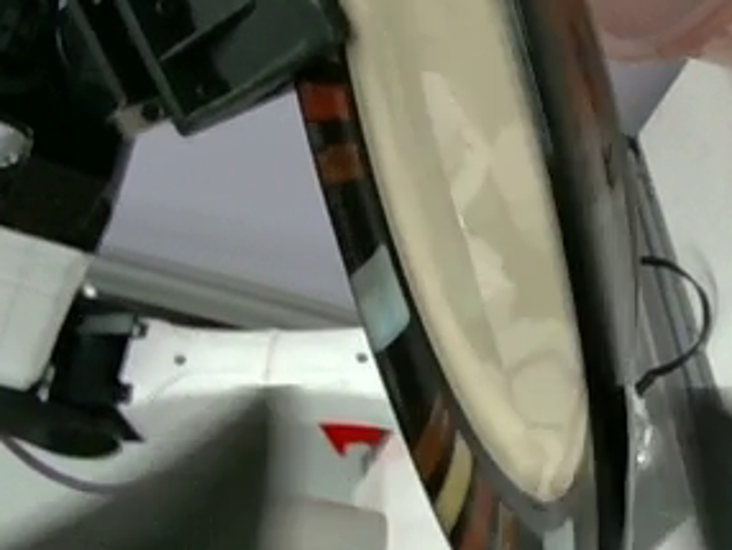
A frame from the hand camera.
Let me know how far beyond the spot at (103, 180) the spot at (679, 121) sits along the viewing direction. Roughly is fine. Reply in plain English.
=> Subtracting the depth of the spot at (103, 180) from that of the spot at (679, 121) gives 27 cm.
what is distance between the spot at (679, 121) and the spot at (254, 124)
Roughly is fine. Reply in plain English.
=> Measured point to point, the spot at (679, 121) and the spot at (254, 124) are 36 cm apart.
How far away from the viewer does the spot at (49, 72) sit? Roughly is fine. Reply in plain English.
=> The spot at (49, 72) sits 43 cm from the camera.
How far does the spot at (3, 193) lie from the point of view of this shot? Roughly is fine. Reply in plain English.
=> The depth of the spot at (3, 193) is 49 cm.
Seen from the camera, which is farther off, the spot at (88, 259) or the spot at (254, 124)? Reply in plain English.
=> Given the spot at (88, 259) and the spot at (254, 124), the farther one from the lens is the spot at (254, 124).
